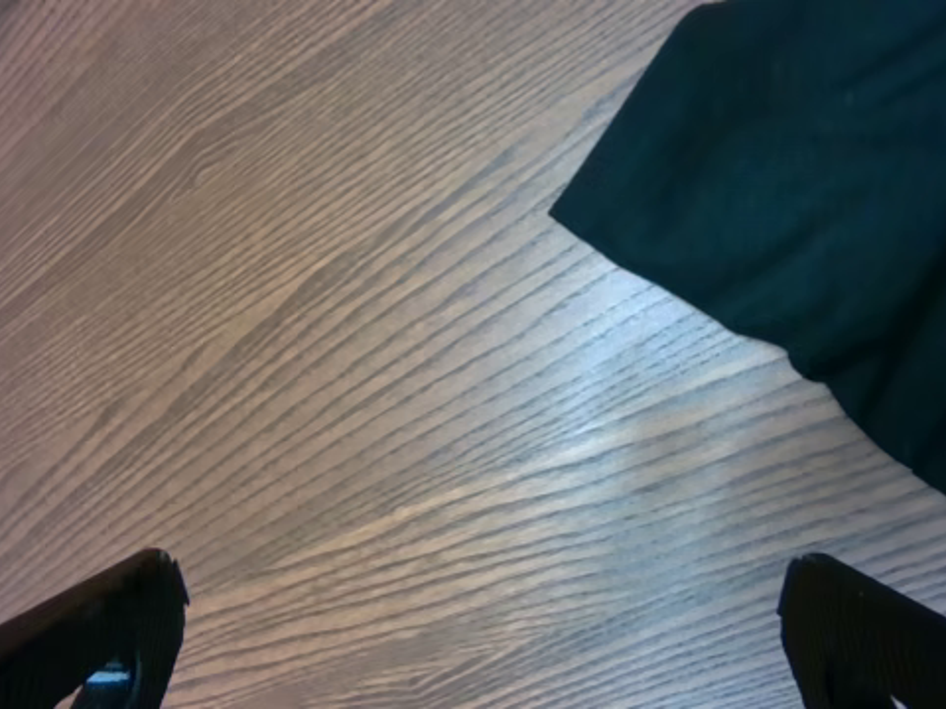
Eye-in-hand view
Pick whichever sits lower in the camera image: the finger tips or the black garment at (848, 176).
the finger tips
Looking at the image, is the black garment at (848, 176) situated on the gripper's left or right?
right
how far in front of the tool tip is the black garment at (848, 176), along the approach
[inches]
5.7
